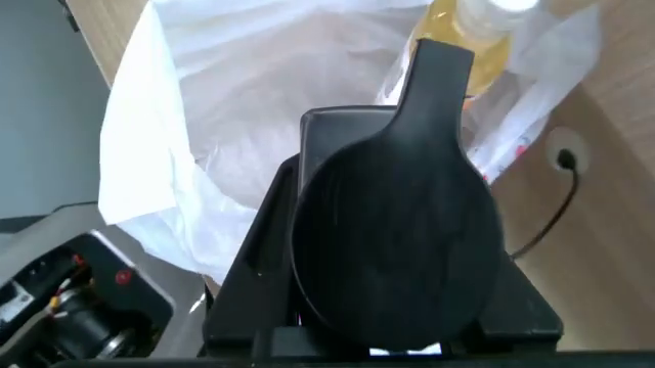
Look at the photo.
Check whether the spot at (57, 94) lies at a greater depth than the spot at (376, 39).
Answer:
Yes
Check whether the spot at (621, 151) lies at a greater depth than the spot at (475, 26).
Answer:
Yes
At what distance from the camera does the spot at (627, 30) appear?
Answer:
Approximately 34.3 cm
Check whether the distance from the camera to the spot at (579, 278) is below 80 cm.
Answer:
Yes
